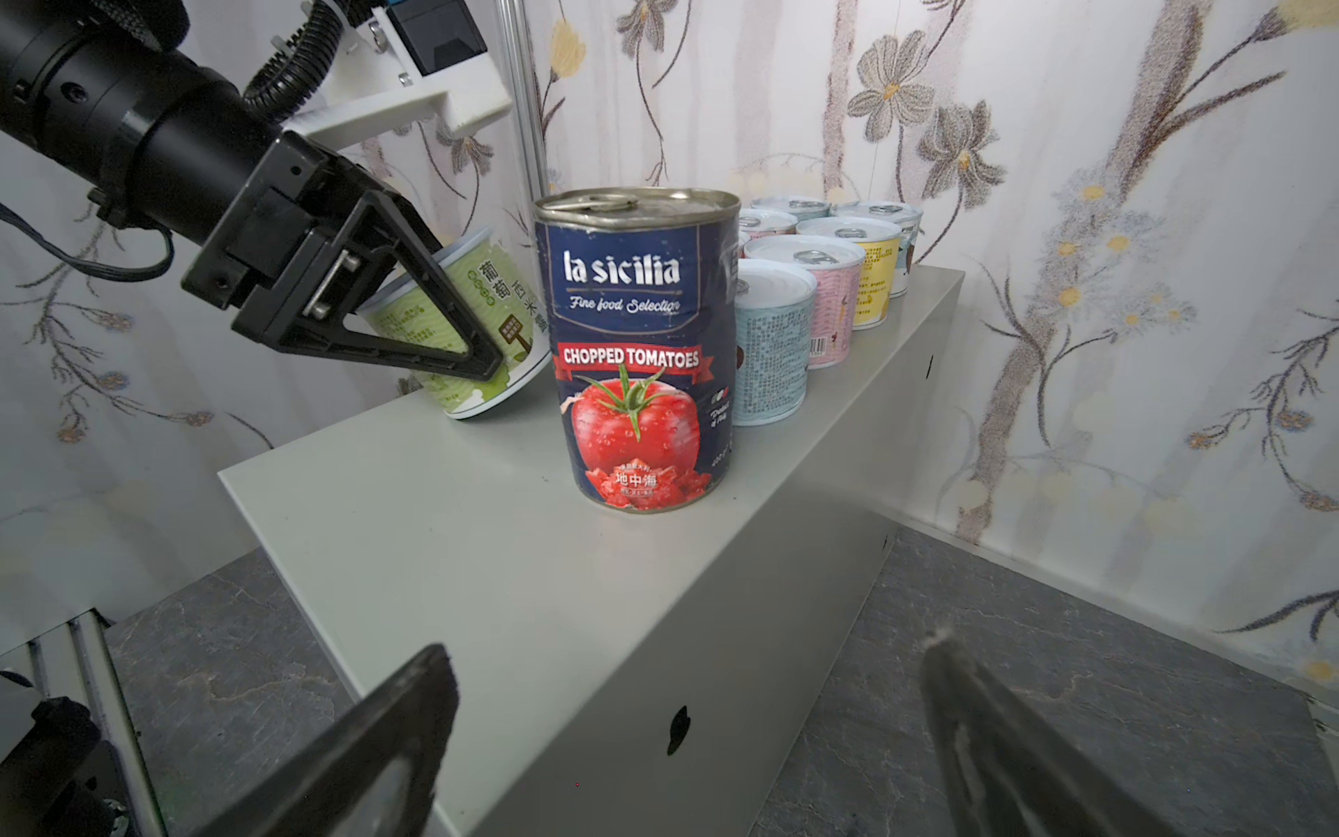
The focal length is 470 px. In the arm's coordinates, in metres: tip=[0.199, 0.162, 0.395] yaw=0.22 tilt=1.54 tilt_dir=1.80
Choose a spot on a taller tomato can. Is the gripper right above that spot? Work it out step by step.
Taller tomato can: at (639, 263)
Spot straight below the gripper: below the image
Error right in the image ≈ -0.012 m
Error up in the image ≈ 0.088 m
Image right, in the arm's axes = (cos(yaw), sin(yaw)) = (cos(0.22), sin(0.22)) = (0.976, 0.218)
Image up, in the arm's axes = (-sin(yaw), cos(yaw)) = (-0.218, 0.976)
Move = error right × image right + error up × image up = -0.012 × (0.976, 0.218) + 0.088 × (-0.218, 0.976) = (-0.031, 0.083) m
New position = tip + move = (0.199, 0.162) + (-0.031, 0.083) = (0.168, 0.245) m
Distance to move = √((-0.031)² + 0.083²) = 0.089 m
Lined up (within 0.02 m)? 0.089 ≥ 0.02, so no
